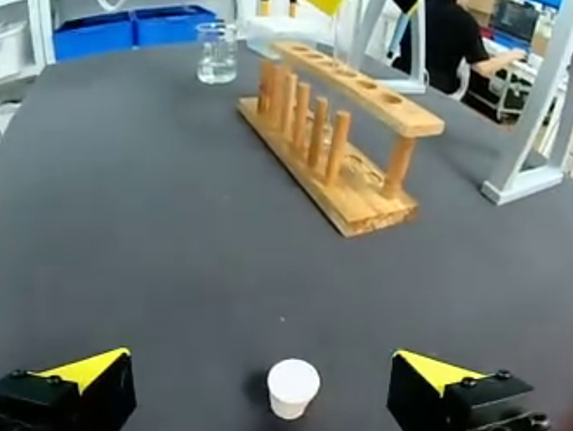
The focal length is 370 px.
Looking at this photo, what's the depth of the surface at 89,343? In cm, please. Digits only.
17
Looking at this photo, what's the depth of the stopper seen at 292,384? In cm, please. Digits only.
14
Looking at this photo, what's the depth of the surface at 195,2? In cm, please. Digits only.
208
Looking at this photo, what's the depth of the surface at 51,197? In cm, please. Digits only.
27
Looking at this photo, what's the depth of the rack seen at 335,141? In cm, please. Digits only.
26
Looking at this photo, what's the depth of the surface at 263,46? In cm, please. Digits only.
65
